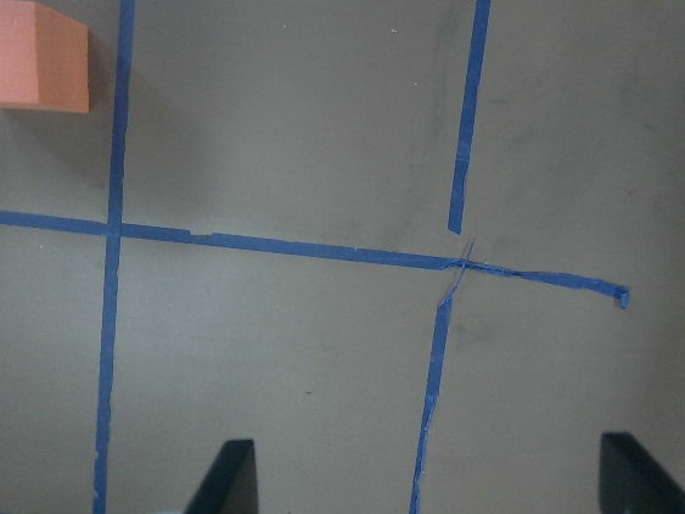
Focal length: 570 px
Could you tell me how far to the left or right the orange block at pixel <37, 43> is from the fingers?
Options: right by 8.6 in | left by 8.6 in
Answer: left by 8.6 in
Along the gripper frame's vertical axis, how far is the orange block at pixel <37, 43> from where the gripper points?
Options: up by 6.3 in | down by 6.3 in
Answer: up by 6.3 in
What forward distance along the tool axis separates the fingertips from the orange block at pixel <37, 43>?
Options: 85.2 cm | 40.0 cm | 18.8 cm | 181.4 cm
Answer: 18.8 cm
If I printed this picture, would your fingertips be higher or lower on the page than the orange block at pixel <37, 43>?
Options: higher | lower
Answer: lower
